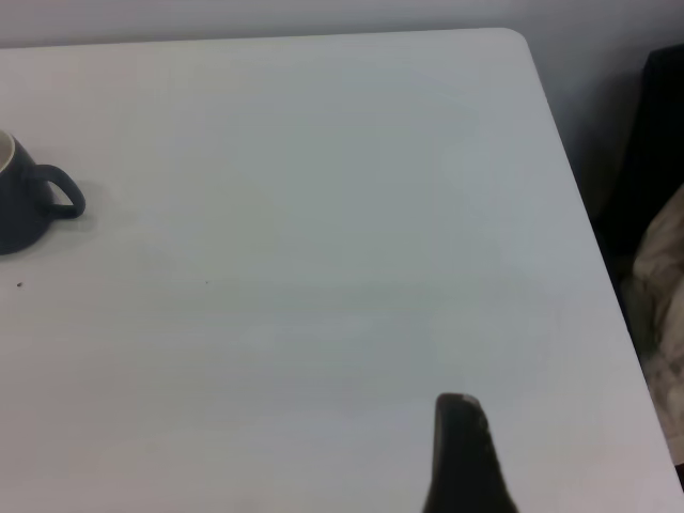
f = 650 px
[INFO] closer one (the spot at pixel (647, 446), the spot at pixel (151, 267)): spot at pixel (647, 446)
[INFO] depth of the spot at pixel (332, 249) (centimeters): 58.9
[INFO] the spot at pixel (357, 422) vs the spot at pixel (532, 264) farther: spot at pixel (532, 264)
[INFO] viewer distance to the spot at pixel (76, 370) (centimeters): 52.5
